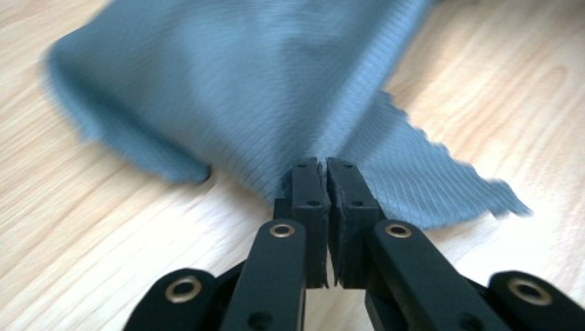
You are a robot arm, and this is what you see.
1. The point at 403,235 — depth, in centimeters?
About 6.8 centimetres.
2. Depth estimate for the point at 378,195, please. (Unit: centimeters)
About 10.8 centimetres.
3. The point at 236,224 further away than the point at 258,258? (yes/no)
Yes.
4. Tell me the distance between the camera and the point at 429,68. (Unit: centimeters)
About 16.3 centimetres.
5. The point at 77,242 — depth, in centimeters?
About 12.6 centimetres.
